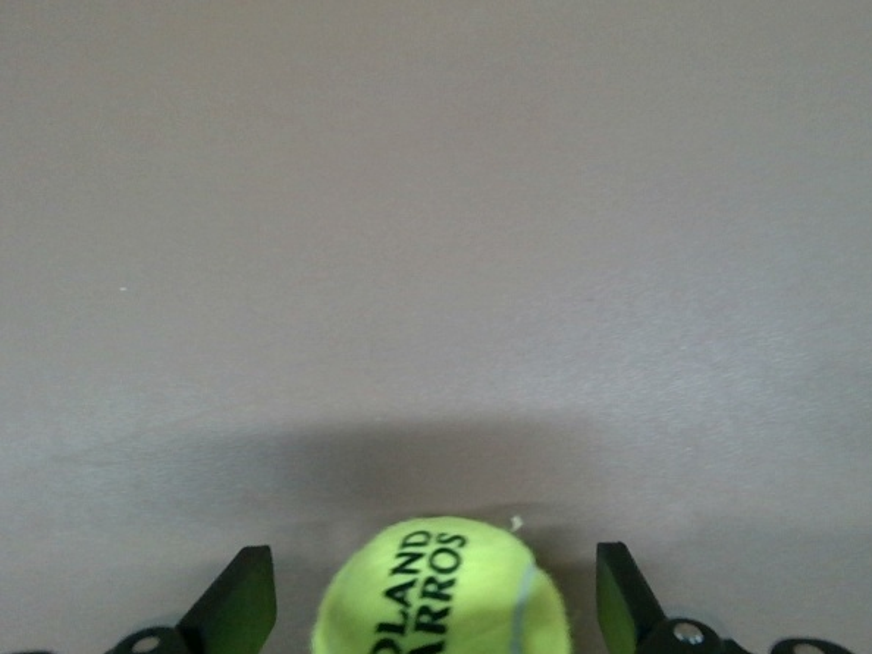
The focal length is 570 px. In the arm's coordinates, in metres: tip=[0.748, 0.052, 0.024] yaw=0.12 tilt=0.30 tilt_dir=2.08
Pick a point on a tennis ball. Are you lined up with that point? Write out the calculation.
Tennis ball: at (442, 615)
Going straight down, the gripper lands at: (435, 560)
Error right in the image ≈ 0.007 m
Error up in the image ≈ -0.007 m
Image right, in the arm's axes = (cos(yaw), sin(yaw)) = (cos(0.12), sin(0.12)) = (0.993, 0.120)
Image up, in the arm's axes = (-sin(yaw), cos(yaw)) = (-0.120, 0.993)
Move = error right · image right + error up · image up = 0.007 · (0.993, 0.120) + (-0.007) · (-0.120, 0.993) = (0.008, -0.006) m
Goal = tip + move = (0.748, 0.052) + (0.008, -0.006) = (0.756, 0.046) m
Distance to move = √(0.008² + (-0.006)²) = 0.010 m
Lined up (within 0.02 m)? 0.010 < 0.02, so yes
